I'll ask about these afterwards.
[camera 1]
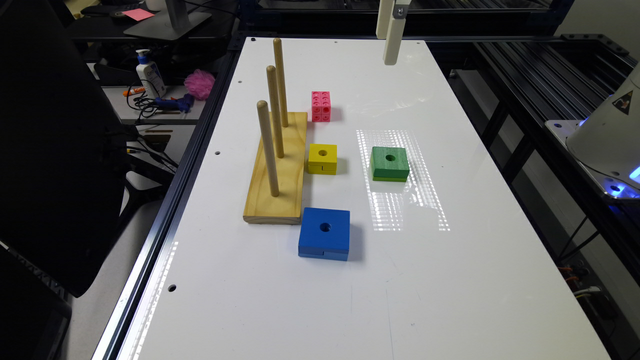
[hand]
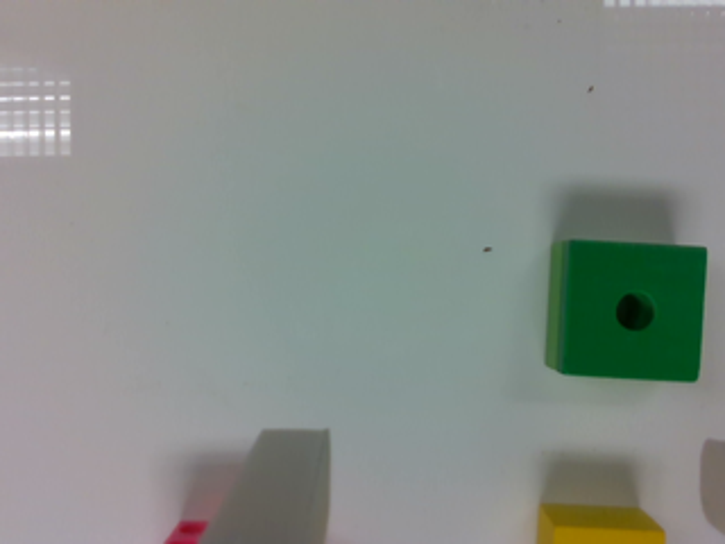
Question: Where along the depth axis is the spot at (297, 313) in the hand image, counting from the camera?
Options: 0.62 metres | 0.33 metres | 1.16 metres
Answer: 0.33 metres

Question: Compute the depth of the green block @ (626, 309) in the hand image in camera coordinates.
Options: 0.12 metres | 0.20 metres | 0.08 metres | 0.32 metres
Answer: 0.32 metres

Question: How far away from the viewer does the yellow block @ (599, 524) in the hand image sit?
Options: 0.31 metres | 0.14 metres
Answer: 0.31 metres

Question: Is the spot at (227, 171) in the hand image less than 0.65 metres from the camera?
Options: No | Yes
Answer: Yes

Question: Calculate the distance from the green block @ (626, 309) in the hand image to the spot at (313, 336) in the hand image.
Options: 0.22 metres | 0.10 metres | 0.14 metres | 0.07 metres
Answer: 0.14 metres

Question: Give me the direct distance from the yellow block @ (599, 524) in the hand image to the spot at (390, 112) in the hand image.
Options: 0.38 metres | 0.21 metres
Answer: 0.21 metres

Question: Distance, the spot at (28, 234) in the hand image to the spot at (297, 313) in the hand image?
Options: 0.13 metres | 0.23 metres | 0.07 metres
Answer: 0.13 metres

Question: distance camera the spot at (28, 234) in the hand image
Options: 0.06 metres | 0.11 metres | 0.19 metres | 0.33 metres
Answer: 0.33 metres

